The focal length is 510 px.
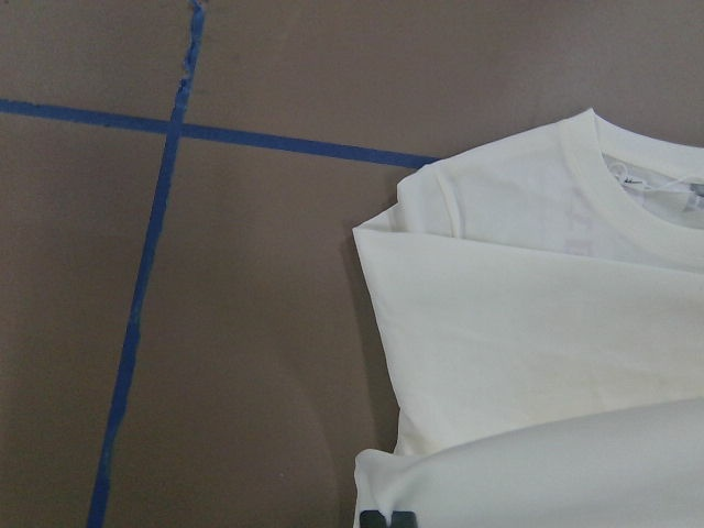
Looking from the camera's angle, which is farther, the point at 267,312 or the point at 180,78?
the point at 180,78

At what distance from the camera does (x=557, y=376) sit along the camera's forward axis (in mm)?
339

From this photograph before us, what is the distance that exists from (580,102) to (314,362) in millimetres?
271

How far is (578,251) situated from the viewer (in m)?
0.356

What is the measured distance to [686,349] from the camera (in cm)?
34.4

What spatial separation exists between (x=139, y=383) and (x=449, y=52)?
321 millimetres

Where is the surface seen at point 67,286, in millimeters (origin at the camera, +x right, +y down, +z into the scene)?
(-192, 13, 345)

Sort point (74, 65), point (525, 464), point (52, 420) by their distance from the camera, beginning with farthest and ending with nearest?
point (74, 65)
point (52, 420)
point (525, 464)

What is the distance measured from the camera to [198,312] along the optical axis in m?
0.344

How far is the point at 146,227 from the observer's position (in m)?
0.353

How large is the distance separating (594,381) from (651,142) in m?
0.180

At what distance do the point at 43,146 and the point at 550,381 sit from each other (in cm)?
38.6

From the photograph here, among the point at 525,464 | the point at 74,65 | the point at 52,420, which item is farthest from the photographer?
the point at 74,65

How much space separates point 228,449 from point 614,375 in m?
0.259

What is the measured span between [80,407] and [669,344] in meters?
0.393

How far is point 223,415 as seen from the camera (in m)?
0.333

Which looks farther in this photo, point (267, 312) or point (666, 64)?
point (666, 64)

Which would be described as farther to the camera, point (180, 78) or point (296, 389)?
point (180, 78)

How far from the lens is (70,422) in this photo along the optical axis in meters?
0.330

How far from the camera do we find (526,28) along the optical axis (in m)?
0.386

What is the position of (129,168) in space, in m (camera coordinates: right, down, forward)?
(-0.157, -0.069, 0.360)

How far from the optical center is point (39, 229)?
0.351 m

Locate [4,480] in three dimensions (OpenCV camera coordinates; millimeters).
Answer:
(-221, 136, 323)
